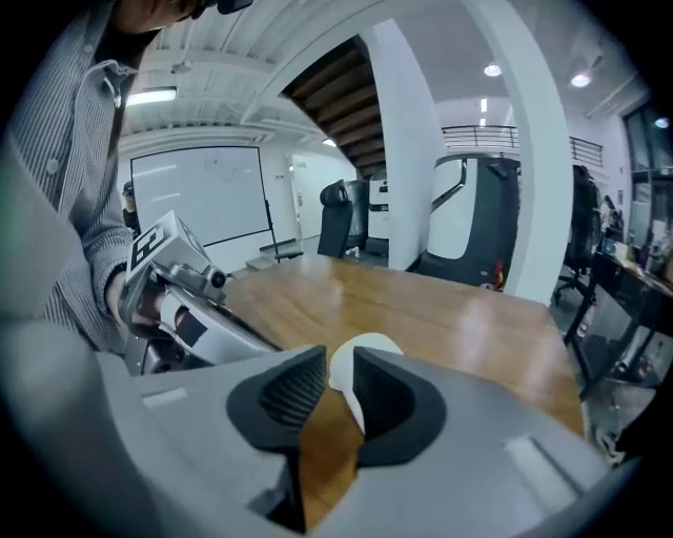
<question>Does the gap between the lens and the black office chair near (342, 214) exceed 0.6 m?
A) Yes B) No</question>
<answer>A</answer>
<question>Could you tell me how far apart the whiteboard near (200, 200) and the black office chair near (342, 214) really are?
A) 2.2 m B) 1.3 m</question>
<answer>B</answer>
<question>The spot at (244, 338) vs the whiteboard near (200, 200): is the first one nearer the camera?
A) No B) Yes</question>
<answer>B</answer>
